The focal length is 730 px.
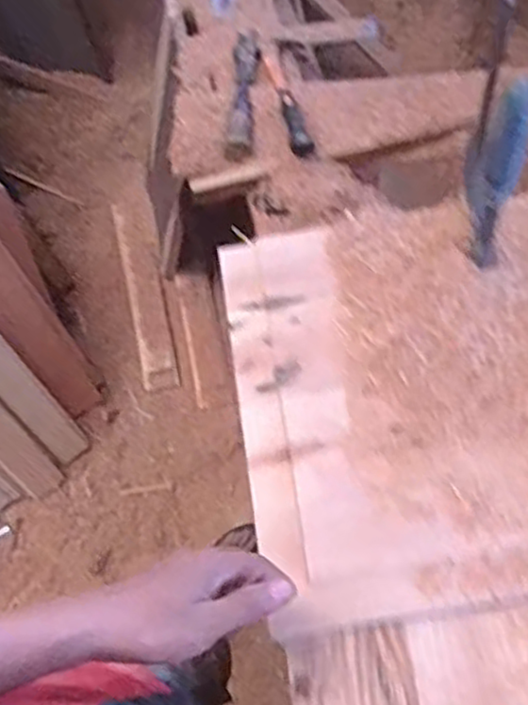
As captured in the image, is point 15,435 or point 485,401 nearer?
point 485,401

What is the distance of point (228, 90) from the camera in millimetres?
1169

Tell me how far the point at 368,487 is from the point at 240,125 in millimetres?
651

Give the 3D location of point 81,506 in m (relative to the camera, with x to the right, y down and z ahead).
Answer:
(-0.404, 0.342, 1.611)

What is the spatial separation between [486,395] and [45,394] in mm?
1124

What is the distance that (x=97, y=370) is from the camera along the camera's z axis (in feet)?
5.821

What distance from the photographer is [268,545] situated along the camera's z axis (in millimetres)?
620

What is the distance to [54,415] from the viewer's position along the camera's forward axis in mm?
1583

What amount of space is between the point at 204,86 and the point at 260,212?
0.284m

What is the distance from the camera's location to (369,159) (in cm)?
102.8

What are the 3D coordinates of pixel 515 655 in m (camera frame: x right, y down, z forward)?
(0.207, 0.249, 0.566)

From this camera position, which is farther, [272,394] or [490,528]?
[272,394]

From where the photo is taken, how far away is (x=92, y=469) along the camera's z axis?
1.619 m

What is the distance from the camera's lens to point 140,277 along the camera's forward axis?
1.877 meters

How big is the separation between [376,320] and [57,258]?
4.595 ft

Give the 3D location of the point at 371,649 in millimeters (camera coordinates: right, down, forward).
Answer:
(90, 247, 580)

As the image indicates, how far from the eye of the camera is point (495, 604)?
0.582 meters

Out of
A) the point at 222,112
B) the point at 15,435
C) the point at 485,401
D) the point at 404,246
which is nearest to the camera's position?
the point at 485,401

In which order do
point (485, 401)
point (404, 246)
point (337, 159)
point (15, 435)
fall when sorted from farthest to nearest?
point (15, 435) > point (337, 159) > point (404, 246) > point (485, 401)

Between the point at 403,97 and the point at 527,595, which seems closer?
the point at 527,595

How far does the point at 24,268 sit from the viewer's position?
5.258ft

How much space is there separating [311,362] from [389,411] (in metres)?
0.090
